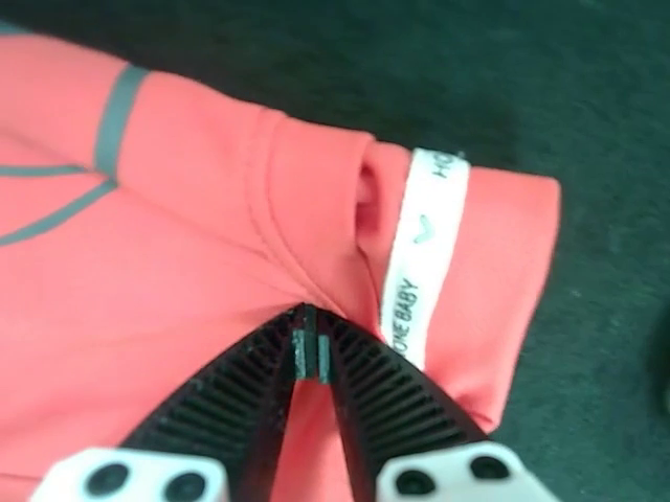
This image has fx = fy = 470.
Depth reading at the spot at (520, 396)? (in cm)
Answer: 13.8 cm
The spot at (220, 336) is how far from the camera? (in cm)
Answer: 13.1 cm
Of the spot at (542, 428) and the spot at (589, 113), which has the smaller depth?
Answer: the spot at (589, 113)
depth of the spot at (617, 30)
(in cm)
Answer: 9.8 cm
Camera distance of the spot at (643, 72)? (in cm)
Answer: 10.1 cm
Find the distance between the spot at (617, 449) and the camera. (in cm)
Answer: 14.4 cm
